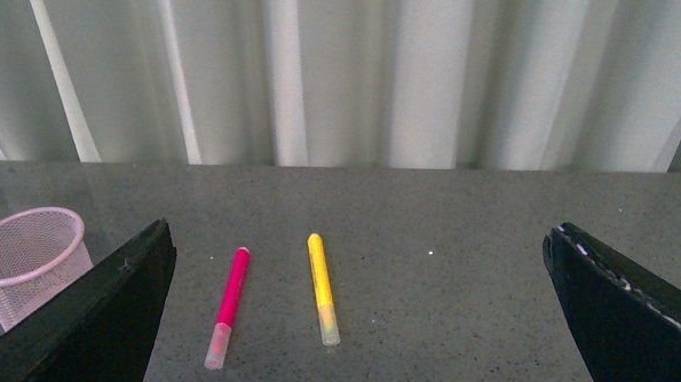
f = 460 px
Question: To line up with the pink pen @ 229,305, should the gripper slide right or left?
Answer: Left

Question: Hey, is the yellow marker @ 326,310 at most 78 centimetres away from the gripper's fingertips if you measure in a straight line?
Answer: Yep

